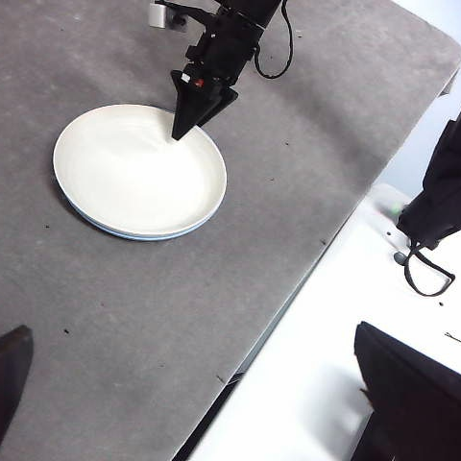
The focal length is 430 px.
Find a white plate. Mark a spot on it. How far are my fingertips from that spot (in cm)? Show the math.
Where the fingertips would meet: at (198, 335), depth ≈ 12.3 cm
White plate: at (144, 184), depth ≈ 52.4 cm
Forward = object depth − fingertip depth = 52.4 − 12.3 = 40.1 cm
Right of the fingertips ≈ -6.2 cm
Down from the fingertips ≈ -8.5 cm
Total distance = √(forward² + right² + down²) = √(40.1² + (-6.2)² + (-8.5)²) = 41.5 cm
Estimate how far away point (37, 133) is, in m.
0.543
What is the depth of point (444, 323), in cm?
51.0
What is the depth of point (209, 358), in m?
0.439
